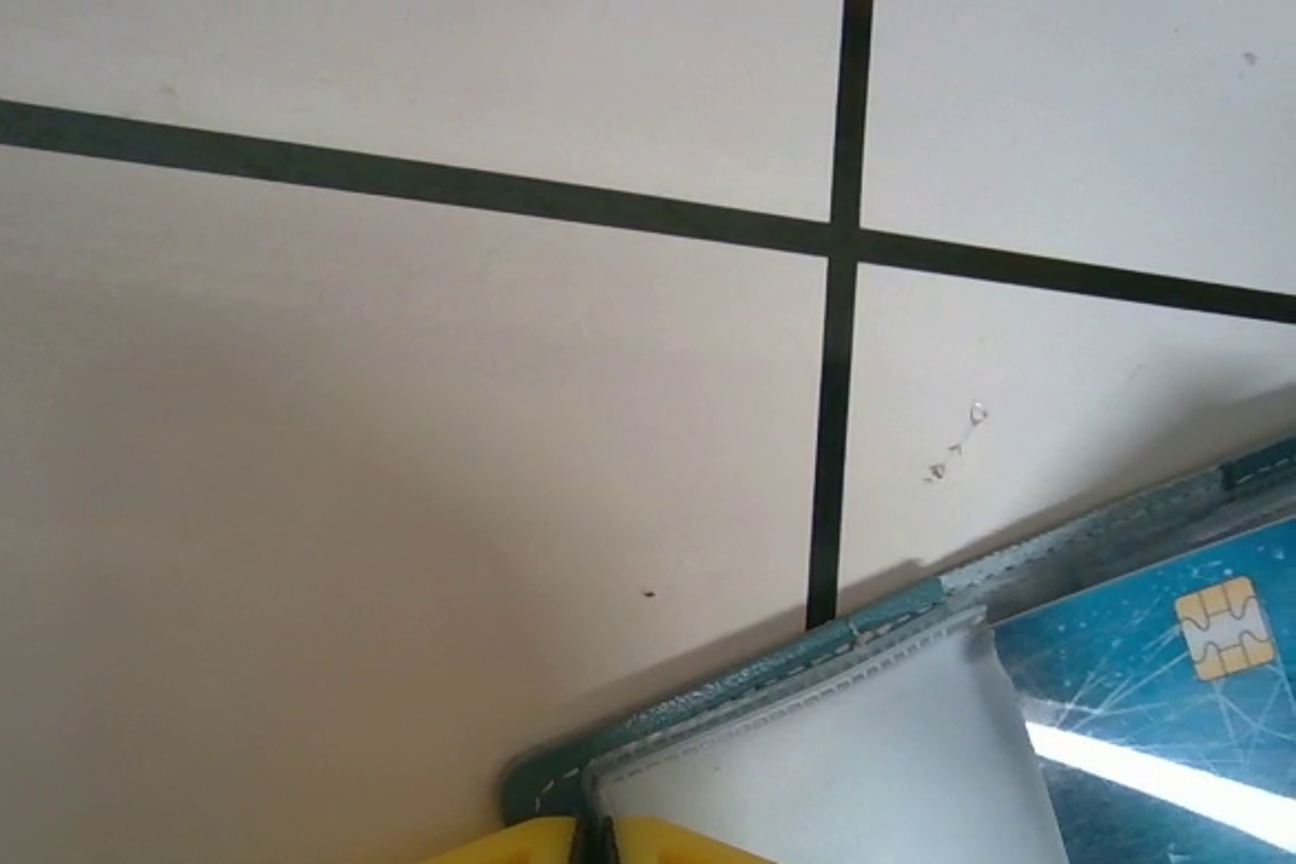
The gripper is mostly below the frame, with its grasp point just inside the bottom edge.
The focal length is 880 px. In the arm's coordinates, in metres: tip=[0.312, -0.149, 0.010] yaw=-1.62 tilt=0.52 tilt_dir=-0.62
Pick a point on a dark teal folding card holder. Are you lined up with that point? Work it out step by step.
Dark teal folding card holder: pixel (834, 778)
Where the gripper would land: (587, 845)
Gap right in the picture ≈ 0.031 m
Gap up in the picture ≈ 0.005 m
Picture right, in the arm's axes = (cos(yaw), sin(yaw)) = (cos(-1.62), sin(-1.62)) = (-0.049, -0.999)
Picture up, in the arm's axes = (-sin(yaw), cos(yaw)) = (0.999, -0.049)
Move = gap right · picture right + gap up · picture up = 0.031 · (-0.049, -0.999) + 0.005 · (0.999, -0.049) = (0.003, -0.031) m
New position = tip + move = (0.312, -0.149) + (0.003, -0.031) = (0.315, -0.180) m
Distance to move = √(0.003² + (-0.031)²) = 0.031 m
Lined up (within 0.02 m)? 0.031 ≥ 0.02, so no
